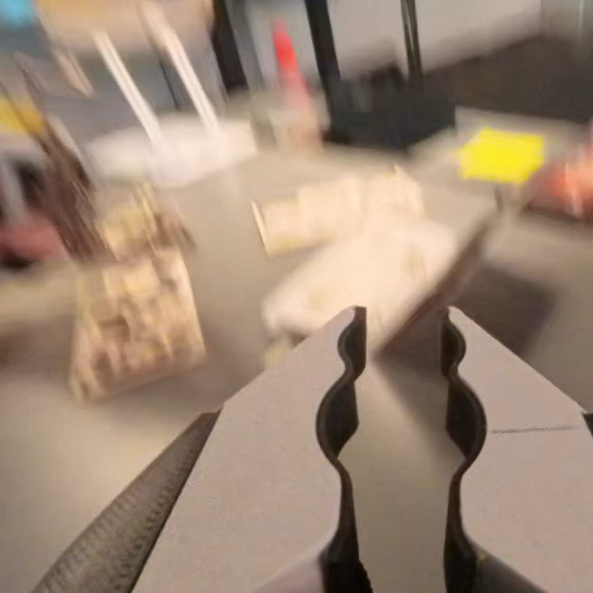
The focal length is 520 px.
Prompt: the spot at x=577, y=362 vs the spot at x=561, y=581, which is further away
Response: spot at x=577, y=362

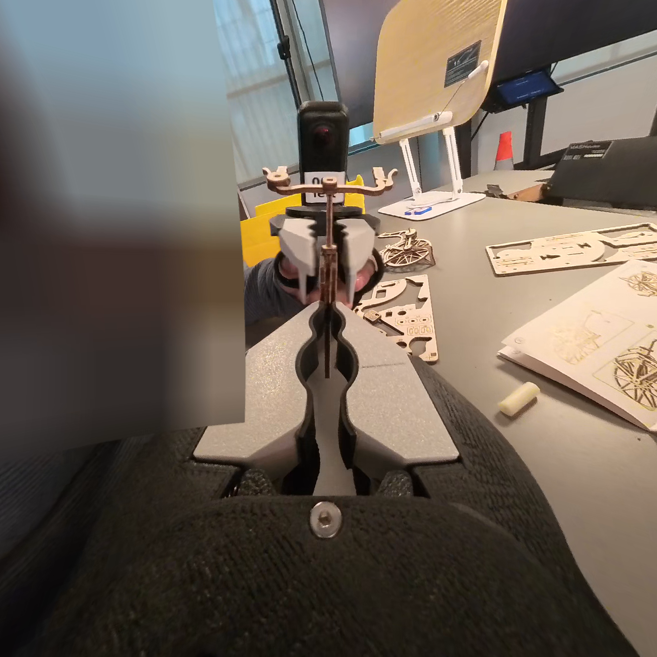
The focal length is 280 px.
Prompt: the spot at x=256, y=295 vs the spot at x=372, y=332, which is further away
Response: spot at x=256, y=295

